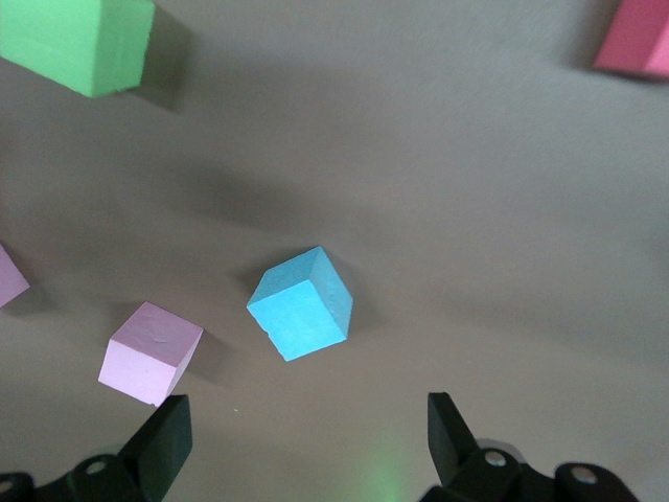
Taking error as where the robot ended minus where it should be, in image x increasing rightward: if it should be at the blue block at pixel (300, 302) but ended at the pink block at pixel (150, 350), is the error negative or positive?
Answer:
Negative
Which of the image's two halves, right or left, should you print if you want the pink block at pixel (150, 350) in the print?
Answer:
Left
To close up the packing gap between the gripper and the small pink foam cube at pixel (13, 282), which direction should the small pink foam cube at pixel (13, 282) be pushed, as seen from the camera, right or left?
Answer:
Right
